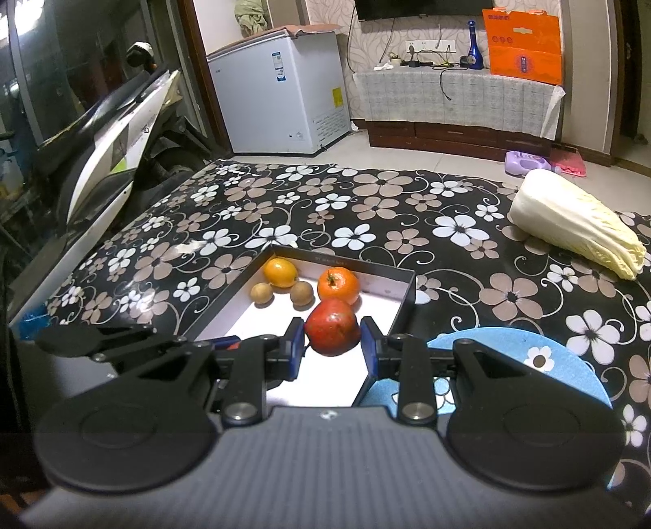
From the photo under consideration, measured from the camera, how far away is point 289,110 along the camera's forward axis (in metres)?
1.79

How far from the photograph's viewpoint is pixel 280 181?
1.971ft

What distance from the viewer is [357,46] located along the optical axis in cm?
185.6

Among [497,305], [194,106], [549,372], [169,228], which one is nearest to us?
[549,372]

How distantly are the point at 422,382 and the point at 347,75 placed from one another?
238.8cm

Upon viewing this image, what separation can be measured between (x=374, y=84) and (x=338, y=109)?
0.48 metres

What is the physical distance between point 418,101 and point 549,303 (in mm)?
1605

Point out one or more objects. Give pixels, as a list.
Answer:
- wall-mounted TV (419, 8)

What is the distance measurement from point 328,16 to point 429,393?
248.3 cm

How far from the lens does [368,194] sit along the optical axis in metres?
0.49

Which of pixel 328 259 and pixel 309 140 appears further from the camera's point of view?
pixel 309 140

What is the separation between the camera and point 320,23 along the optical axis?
1.84 m

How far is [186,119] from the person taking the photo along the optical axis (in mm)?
1232

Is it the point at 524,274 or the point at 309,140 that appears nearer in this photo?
the point at 524,274

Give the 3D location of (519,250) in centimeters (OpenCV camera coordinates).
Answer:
(23.7, -0.1, 32.6)

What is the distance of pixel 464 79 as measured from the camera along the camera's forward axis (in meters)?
1.31

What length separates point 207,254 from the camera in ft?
1.44

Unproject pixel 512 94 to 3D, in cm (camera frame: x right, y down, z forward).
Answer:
(95.1, -81.3, 121.2)
